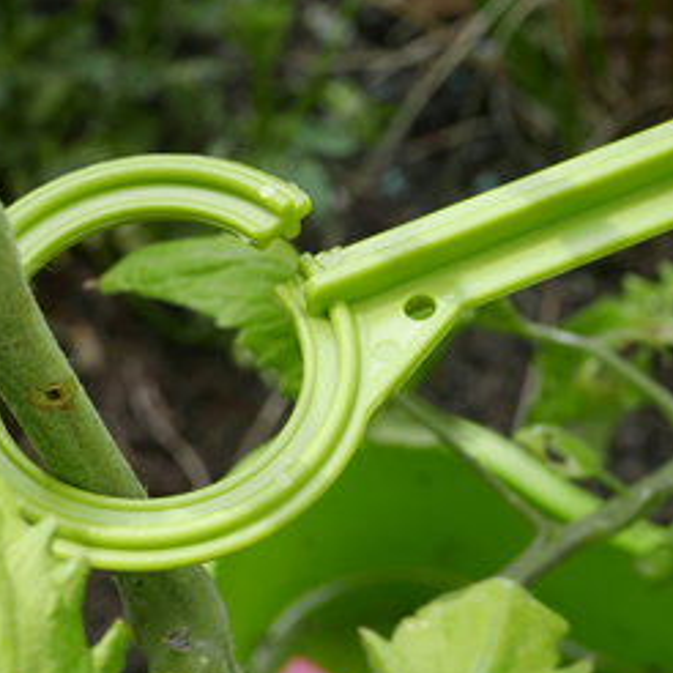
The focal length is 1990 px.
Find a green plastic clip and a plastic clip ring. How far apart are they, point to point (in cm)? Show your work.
Green plastic clip: pixel (359, 299), depth ≈ 27.7 cm
Plastic clip ring: pixel (201, 507), depth ≈ 25.6 cm
Gap across the image ≈ 3.4 cm
Depth gap = 27.7 - 25.6 = 2.1 cm
Distance = √(gap across the image² + depth gap²) = √(3.4² + 2.1²) = 4.0 cm
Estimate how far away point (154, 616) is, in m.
0.276
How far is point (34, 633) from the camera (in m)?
0.250
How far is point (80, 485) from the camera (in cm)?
26.5
